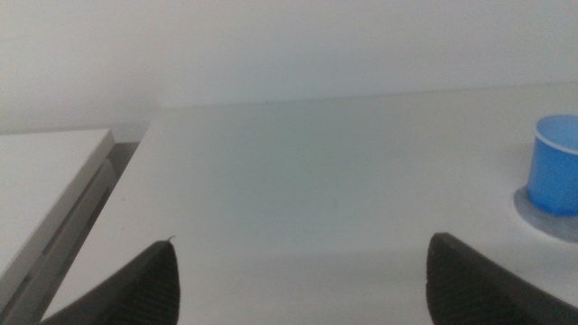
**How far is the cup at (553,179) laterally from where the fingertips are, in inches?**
right: 8.8 in

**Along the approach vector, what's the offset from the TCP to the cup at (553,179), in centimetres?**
about 22.2 cm

